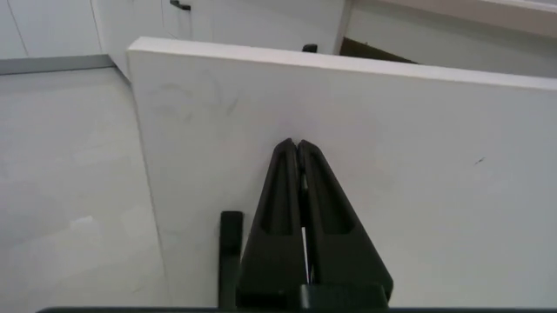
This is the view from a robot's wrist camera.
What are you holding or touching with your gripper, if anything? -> I can't see anything held between my fingers, though their tips are at or near the white panel and I can't tell if they touch it.
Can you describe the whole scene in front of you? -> A large, flat white panel fills much of the view, with my black gripper in front of it. Behind the panel are white cabinet-like surfaces with a dark handle near the top, and a pale, shiny surface shows on the left.
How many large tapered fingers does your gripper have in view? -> Two fingers
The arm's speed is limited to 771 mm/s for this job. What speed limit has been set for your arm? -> 771 mm/s
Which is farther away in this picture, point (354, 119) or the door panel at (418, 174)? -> the door panel at (418, 174)
